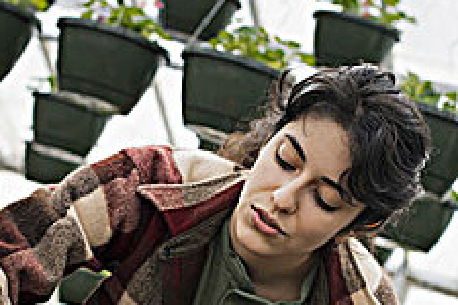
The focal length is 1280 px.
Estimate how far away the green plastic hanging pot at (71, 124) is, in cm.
534.8
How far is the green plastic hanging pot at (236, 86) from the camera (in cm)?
385.5
